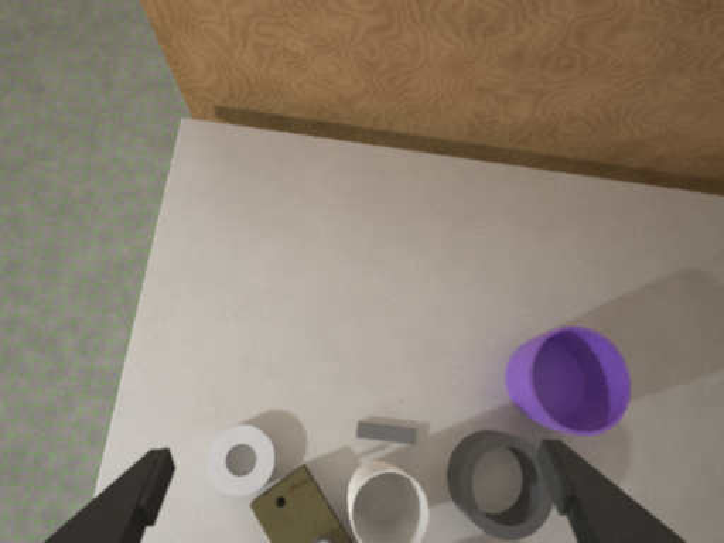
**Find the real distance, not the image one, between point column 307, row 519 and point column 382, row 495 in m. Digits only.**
0.09

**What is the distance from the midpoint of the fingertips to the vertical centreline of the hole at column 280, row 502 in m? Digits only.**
0.10

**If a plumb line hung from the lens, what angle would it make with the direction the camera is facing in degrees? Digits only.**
16

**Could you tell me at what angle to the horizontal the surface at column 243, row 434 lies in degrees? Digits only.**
0

